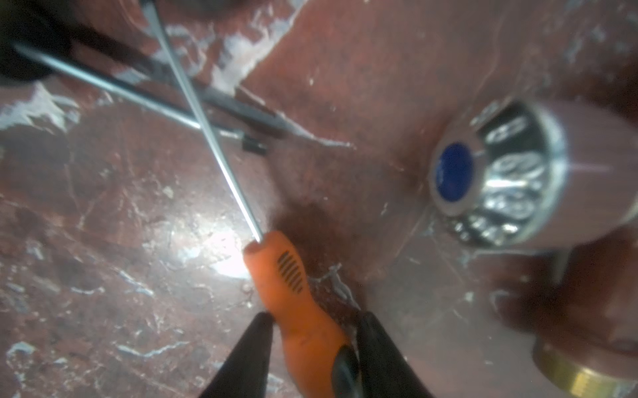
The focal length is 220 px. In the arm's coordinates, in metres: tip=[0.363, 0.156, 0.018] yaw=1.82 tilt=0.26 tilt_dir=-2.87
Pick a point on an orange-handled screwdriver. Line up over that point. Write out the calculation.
Orange-handled screwdriver: at (293, 286)
Where the gripper would land: (315, 324)
Error right in the image ~ -0.007 m
Error up in the image ~ 0.024 m
Image right, in the arm's axes = (cos(yaw), sin(yaw)) = (cos(1.82), sin(1.82)) = (-0.247, 0.969)
Image up, in the arm's axes = (-sin(yaw), cos(yaw)) = (-0.969, -0.247)
Move = error right * image right + error up * image up = -0.007 * (-0.247, 0.969) + 0.024 * (-0.969, -0.247) = (-0.022, -0.013) m
New position = tip + move = (0.363, 0.156) + (-0.022, -0.013) = (0.341, 0.143) m
Length of the move = sqrt((-0.022)**2 + (-0.013)**2) = 0.026 m
Lined up to begin with (within 0.02 m)? 0.026 >= 0.02, so no
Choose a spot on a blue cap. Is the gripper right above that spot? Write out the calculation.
Blue cap: at (454, 172)
Where the gripper would land: (315, 324)
Error right in the image ~ 0.039 m
Error up in the image ~ 0.062 m
Image right, in the arm's axes = (cos(yaw), sin(yaw)) = (cos(1.82), sin(1.82)) = (-0.247, 0.969)
Image up, in the arm's axes = (-sin(yaw), cos(yaw)) = (-0.969, -0.247)
Move = error right * image right + error up * image up = 0.039 * (-0.247, 0.969) + 0.062 * (-0.969, -0.247) = (-0.070, 0.022) m
New position = tip + move = (0.363, 0.156) + (-0.070, 0.022) = (0.293, 0.178) m
Length of the move = sqrt((-0.070)**2 + 0.022**2) = 0.073 m
Lined up (within 0.02 m)? 0.073 >= 0.02, so no
